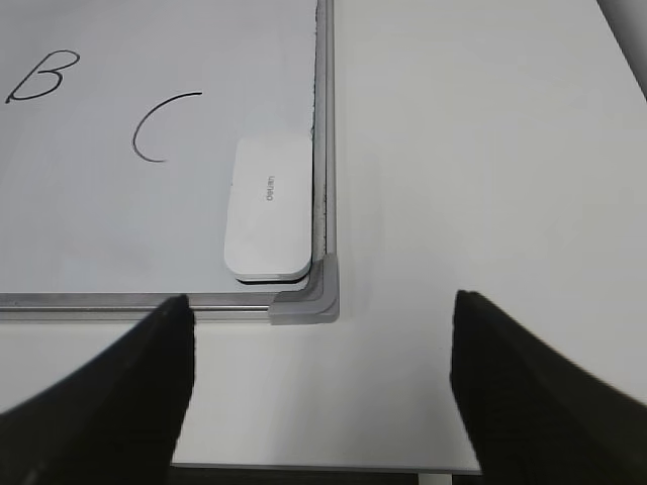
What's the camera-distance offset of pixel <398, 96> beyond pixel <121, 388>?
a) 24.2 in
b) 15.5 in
b)
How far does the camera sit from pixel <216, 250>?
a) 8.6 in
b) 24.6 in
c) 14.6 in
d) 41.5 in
c)
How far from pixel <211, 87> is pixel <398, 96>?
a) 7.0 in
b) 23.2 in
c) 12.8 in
a)
